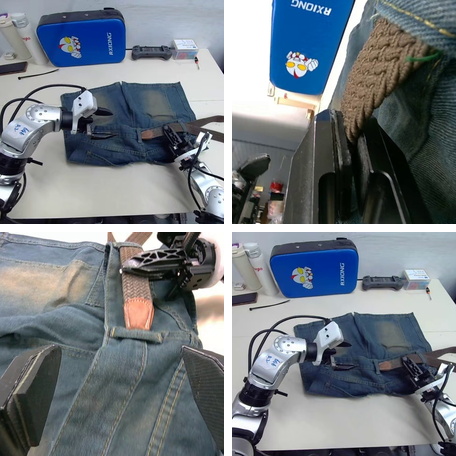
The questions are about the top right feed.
**Pixel column 445, row 94 and pixel column 272, row 85: which is further from the camera?
1: pixel column 445, row 94 2: pixel column 272, row 85**
2

**Camera distance of the braid located at column 373, row 88?
1: 38 millimetres 2: 64 millimetres**
2

**Say the depth of pixel column 350, row 159.
1: 61 millimetres 2: 32 millimetres**
1

**How much extra distance from the camera does pixel column 270, row 96 have compared with pixel column 295, row 48?
1: 285 millimetres 2: 204 millimetres**
2

**At what distance from the camera does pixel column 436, row 186 appear?
1: 175 millimetres 2: 372 millimetres 3: 791 millimetres 4: 82 millimetres**
4

